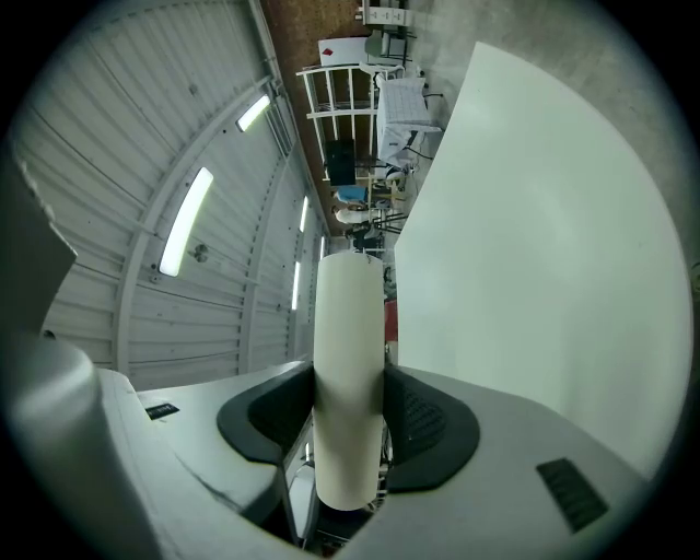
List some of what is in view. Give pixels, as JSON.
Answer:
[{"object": "cream board", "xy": [348, 360]}]

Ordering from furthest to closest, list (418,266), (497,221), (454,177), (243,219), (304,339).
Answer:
(304,339) → (243,219) → (418,266) → (454,177) → (497,221)

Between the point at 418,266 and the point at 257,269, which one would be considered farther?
the point at 257,269

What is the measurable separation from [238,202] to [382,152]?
7.550 ft

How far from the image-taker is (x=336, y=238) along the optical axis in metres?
5.463

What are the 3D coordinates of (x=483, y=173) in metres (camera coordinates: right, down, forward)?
(0.148, -0.118, 0.135)

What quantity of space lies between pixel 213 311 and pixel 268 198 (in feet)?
8.032

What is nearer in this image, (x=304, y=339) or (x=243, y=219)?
(x=243, y=219)

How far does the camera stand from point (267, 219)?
291.0cm

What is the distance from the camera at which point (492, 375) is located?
0.125 meters

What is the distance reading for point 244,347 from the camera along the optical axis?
7.542 feet

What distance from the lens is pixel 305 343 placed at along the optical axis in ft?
15.756

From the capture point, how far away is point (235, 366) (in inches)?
84.74

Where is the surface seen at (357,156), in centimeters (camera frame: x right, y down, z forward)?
(16.5, -314.7, 368.7)

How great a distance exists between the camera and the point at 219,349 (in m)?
1.873

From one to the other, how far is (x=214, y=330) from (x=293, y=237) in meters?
3.287

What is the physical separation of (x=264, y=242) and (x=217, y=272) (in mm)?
1081

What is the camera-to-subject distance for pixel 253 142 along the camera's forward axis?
2.295 metres
